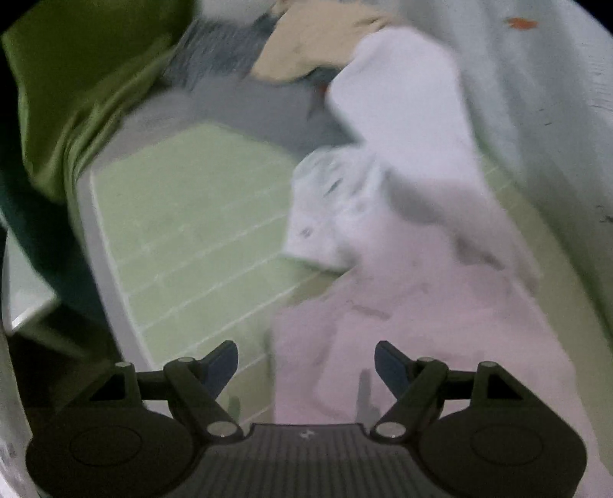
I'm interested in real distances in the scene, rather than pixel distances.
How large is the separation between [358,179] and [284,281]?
133 millimetres

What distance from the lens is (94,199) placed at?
0.866 ft

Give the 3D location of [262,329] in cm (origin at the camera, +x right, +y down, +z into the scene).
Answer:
(-3.8, 4.7, 22.7)

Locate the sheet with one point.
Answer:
[199,215]

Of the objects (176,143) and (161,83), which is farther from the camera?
(161,83)

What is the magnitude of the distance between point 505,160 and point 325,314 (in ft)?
1.57

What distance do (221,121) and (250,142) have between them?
0.223 feet

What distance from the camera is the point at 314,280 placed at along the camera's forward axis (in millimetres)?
256

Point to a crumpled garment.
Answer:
[402, 238]

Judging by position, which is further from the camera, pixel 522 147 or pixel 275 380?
pixel 522 147

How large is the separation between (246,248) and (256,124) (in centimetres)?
19.5

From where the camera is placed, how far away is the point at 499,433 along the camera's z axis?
4.8cm

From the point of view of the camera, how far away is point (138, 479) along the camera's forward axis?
3.6 cm

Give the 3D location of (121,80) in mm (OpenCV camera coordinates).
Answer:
(-337, -343, 342)

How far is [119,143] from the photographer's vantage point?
315 millimetres

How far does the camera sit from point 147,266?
0.24 m

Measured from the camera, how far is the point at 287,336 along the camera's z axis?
22.4 centimetres

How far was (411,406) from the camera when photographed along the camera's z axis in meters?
0.07

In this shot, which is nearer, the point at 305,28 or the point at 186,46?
the point at 305,28
